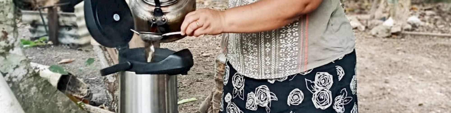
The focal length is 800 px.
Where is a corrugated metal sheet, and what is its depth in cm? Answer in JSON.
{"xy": [65, 27], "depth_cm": 465.3}
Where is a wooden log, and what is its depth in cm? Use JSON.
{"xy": [53, 25], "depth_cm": 461.4}
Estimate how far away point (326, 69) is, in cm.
279.1
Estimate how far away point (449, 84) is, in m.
6.25
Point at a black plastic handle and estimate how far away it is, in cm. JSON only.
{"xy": [116, 68], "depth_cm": 248.7}
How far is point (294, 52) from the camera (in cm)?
276.8
